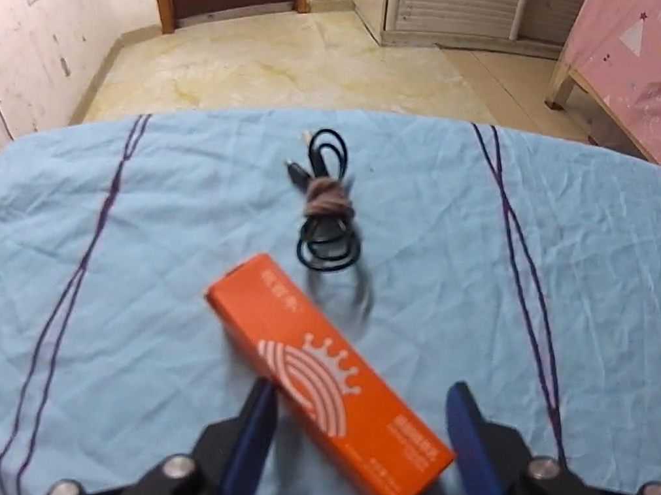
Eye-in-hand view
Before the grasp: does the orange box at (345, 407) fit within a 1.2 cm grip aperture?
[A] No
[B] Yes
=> A
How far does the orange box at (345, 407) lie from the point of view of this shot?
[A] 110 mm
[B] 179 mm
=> A
